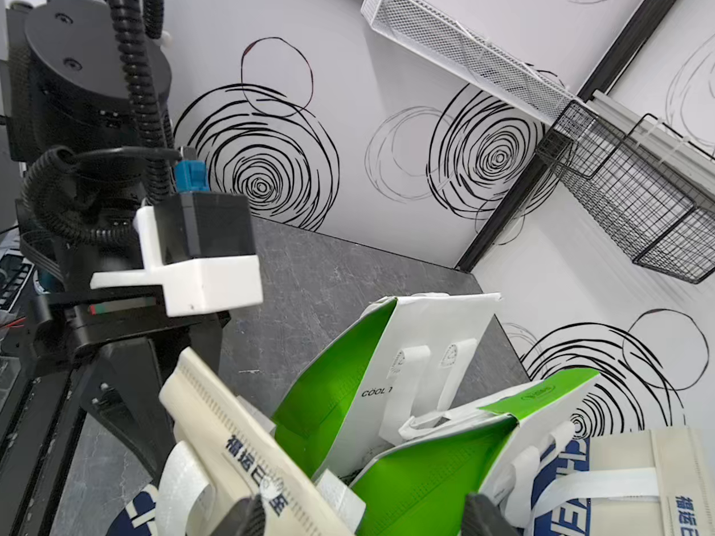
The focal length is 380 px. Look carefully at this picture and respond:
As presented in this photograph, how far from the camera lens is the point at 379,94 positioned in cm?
71.3

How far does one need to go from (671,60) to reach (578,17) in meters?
0.17

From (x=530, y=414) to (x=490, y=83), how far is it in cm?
56.9

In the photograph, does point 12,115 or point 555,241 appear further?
point 555,241

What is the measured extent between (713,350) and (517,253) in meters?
0.40

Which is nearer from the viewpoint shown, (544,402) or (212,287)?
(212,287)

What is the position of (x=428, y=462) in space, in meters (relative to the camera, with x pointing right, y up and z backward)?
(0.060, -0.154, -0.313)

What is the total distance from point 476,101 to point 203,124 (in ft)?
1.66

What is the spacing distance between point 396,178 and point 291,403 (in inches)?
21.27

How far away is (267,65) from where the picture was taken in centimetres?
65.1

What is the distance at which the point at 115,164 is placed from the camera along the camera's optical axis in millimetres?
203

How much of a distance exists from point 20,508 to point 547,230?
0.91 meters

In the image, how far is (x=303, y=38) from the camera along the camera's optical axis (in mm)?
637

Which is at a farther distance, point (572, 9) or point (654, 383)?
point (572, 9)

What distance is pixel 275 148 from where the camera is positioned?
2.411 ft

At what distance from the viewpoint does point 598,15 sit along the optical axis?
0.69 meters

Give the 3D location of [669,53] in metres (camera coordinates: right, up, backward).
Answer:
(0.540, 0.343, -0.678)

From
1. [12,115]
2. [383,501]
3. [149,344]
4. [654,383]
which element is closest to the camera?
[149,344]

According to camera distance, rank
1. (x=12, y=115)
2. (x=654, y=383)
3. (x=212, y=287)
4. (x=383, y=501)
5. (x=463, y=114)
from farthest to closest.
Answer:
(x=463, y=114) > (x=654, y=383) > (x=383, y=501) > (x=12, y=115) > (x=212, y=287)

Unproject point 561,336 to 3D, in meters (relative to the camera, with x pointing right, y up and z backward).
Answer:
(0.405, -0.128, -0.744)

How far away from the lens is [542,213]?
85.4 centimetres

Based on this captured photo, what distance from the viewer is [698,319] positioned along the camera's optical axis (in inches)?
22.08

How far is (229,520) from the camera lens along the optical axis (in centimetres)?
7.9
